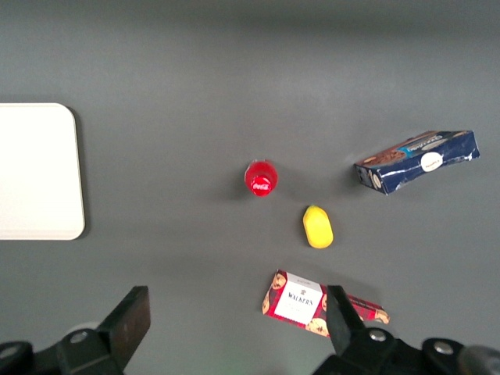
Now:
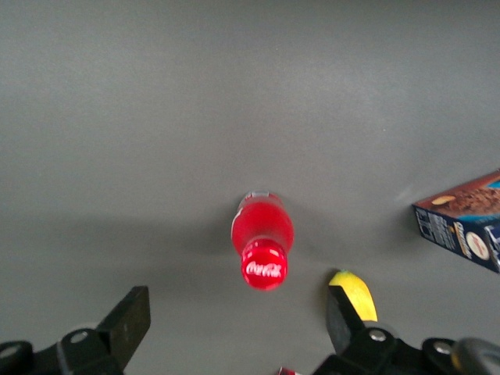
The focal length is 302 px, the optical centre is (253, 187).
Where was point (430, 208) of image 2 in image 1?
[361, 164]
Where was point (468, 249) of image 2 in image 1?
[375, 184]
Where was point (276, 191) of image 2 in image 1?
[269, 158]
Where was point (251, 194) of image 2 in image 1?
[255, 160]
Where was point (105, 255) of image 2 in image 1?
[166, 202]
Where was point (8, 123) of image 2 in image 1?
[104, 123]
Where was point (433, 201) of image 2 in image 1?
[365, 161]
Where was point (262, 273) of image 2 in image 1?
[260, 188]
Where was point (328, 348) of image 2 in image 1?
[306, 255]
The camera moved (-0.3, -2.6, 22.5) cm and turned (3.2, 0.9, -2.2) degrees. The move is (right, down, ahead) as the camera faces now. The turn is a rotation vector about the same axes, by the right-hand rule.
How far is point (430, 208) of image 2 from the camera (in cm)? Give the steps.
Match in image 1: (361, 164)
Lens distortion: small
Corrected for the turn = (361, 164) rotated by (-3.2, -0.9, 2.2) degrees = (356, 185)
Disparity in x = 356 − 430 = -74 px
Pixels from centre = 356 − 253 = 103 px
Depth = (focal length × move right − pixels from centre × move ahead) ÷ disparity = (302 × (-0.3) − 103 × 22.5) ÷ (-74) = (-90.6 − 2317.5) ÷ (-74) = -2408.1 ÷ (-74) = 32.5 cm
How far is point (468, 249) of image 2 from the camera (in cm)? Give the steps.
Match in image 1: (375, 184)
Lens distortion: small
Corrected for the turn = (375, 184) rotated by (-3.2, -0.9, 2.2) degrees = (369, 205)
Disparity in x = 369 − 468 = -99 px
Pixels from centre = 369 − 253 = 116 px
Depth = (focal length × move right − pixels from centre × move ahead) ÷ disparity = (302 × (-0.3) − 116 × 22.5) ÷ (-99) = (-90.6 − 2610) ÷ (-99) = -2700.6 ÷ (-99) = 27.3 cm
